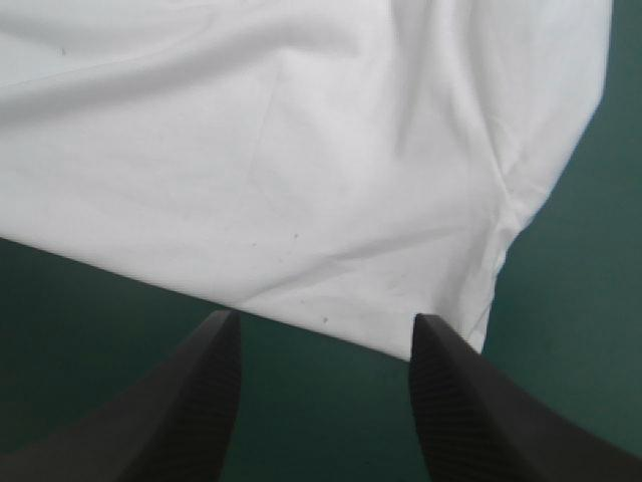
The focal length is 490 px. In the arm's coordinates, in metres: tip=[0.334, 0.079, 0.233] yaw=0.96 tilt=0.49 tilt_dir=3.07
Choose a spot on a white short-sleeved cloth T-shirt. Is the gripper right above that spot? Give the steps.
White short-sleeved cloth T-shirt: pixel (328, 166)
Where the gripper would land: (393, 293)
Error right in the picture ~ -0.037 m
Error up in the picture ~ 0.069 m
Picture right, in the arm's axes = (cos(yaw), sin(yaw)) = (cos(0.96), sin(0.96)) = (0.574, 0.819)
Picture up, in the arm's axes = (-sin(yaw), cos(yaw)) = (-0.819, 0.574)
Move = error right * picture right + error up * picture up = -0.037 * (0.574, 0.819) + 0.069 * (-0.819, 0.574) = (-0.078, 0.009) m
Goal = tip + move = (0.334, 0.079) + (-0.078, 0.009) = (0.256, 0.088) m
Length of the move = sqrt((-0.078)**2 + 0.009**2) = 0.079 m
Lined up (within 0.02 m)? 0.079 >= 0.02, so no
